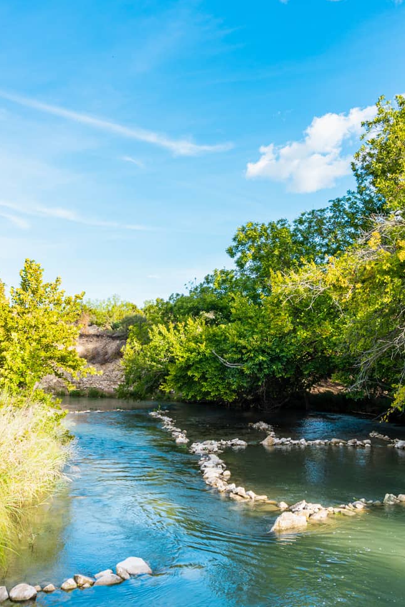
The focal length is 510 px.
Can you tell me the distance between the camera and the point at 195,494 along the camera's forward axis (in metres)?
12.0

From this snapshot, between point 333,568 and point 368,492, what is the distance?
191 inches

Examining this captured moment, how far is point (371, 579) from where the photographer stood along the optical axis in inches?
291

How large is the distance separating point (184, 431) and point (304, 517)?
1261 cm

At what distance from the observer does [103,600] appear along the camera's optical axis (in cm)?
685

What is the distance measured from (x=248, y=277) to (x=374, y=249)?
16904 mm

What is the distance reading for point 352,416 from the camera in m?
27.4

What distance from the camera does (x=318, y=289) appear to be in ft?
54.6

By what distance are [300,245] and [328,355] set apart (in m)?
6.50

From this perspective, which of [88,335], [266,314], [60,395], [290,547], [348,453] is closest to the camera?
[290,547]

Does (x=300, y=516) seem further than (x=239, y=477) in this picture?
No

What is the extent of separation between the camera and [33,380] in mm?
14469

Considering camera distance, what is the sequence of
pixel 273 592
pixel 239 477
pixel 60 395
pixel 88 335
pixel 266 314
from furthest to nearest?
pixel 88 335
pixel 60 395
pixel 266 314
pixel 239 477
pixel 273 592

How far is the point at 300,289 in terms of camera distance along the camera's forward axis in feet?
50.5

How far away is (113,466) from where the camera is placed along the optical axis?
590 inches

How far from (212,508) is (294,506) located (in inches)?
67.2

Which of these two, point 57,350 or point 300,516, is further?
point 57,350

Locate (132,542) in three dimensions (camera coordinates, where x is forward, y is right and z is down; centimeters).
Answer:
(894, -120, 412)

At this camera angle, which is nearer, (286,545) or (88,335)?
(286,545)

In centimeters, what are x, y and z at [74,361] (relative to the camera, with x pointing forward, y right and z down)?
(1483, -370, 167)

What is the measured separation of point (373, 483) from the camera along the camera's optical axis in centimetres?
1301

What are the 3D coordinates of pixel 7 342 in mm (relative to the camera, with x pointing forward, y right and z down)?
(14366, -5439, 1091)

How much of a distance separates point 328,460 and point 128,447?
6883 mm
